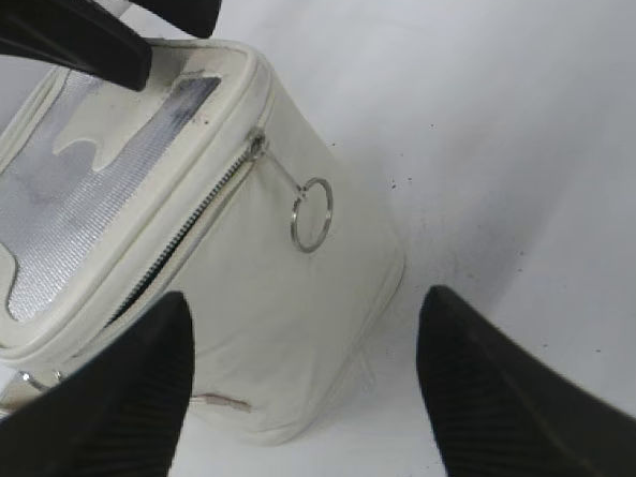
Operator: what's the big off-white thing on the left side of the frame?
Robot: A zippered pouch or bag
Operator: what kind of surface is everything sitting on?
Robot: It's a plain, pale grey-white surface with a few small dark specks.
Operator: What distance is the bag at column 289, row 318 from the camera at?
Robot: 24.6 cm
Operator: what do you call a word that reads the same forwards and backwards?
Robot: A palindrome
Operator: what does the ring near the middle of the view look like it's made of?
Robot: Metal
